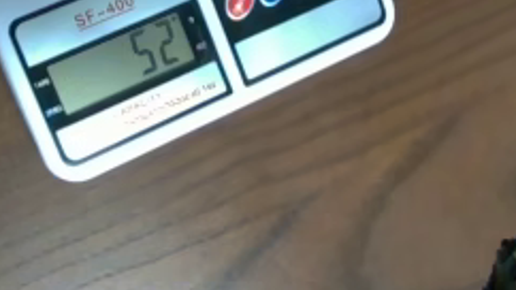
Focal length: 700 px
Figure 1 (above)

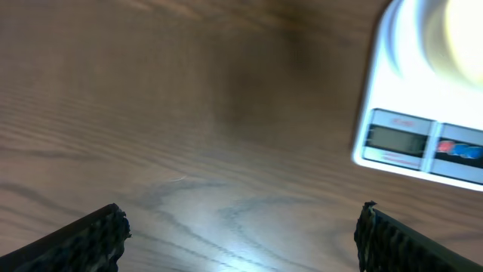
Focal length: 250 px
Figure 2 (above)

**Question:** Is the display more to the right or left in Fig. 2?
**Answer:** Right

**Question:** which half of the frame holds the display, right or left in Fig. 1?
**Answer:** Left

